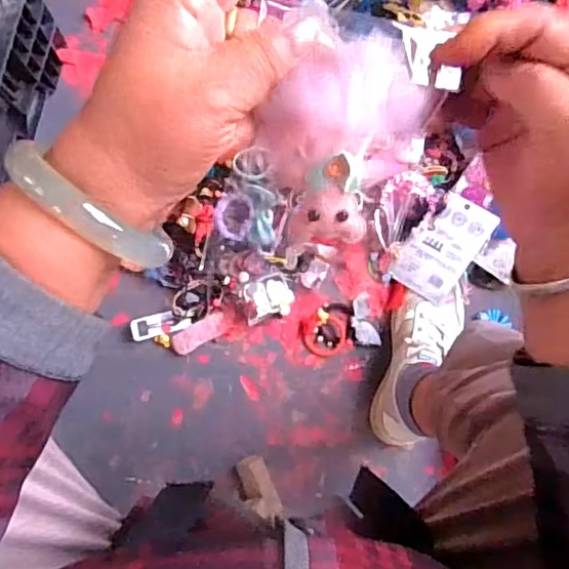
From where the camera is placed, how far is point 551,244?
0.26 metres

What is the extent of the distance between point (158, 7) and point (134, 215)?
0.08 meters

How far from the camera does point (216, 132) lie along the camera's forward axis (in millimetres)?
214

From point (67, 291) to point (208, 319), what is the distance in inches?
21.11

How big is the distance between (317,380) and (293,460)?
0.11 meters

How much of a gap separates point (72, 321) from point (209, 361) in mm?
550

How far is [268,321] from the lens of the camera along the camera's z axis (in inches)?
30.74

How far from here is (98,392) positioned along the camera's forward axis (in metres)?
0.76

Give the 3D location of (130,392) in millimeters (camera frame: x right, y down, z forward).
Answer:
(-196, 136, 763)

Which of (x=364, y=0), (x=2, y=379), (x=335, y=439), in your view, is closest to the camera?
(x=2, y=379)

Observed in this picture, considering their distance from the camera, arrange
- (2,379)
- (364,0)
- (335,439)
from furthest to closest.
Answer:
(335,439) > (364,0) > (2,379)

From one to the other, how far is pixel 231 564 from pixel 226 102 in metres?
0.19

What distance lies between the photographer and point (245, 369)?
0.79 meters

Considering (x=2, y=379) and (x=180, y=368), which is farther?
(x=180, y=368)

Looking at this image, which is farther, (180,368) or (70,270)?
(180,368)

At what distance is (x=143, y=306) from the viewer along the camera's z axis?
29.87 inches

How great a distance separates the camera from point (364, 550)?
0.27m

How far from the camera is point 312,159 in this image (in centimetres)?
25.2

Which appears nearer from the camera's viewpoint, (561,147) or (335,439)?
(561,147)

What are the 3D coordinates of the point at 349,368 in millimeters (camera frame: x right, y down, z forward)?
(88, 111, 796)

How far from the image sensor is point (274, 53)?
0.22m

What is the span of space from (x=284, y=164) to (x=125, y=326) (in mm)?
548

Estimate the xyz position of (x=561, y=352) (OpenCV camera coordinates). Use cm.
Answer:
(13.5, 3.2, 28.4)
